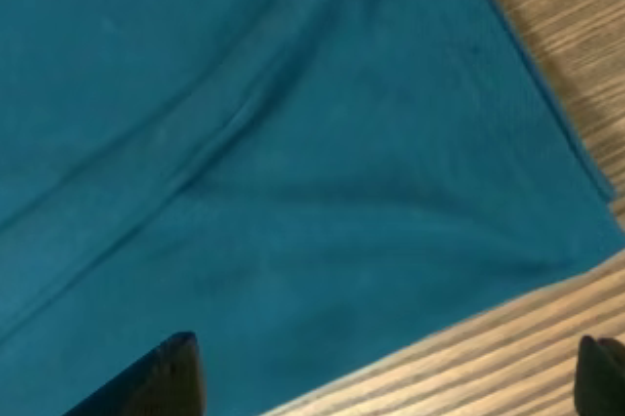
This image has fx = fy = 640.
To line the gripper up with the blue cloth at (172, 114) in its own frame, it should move 9.9cm to the left and 3.2cm down.
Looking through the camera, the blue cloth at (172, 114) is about 26.6cm away.
